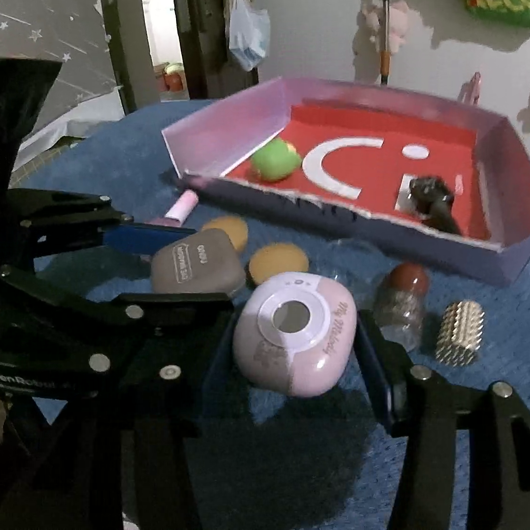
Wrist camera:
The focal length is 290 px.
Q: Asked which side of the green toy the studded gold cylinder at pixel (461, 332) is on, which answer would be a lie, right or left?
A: left
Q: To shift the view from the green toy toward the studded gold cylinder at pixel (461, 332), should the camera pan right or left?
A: right
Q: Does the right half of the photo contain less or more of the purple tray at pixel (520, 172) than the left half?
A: more
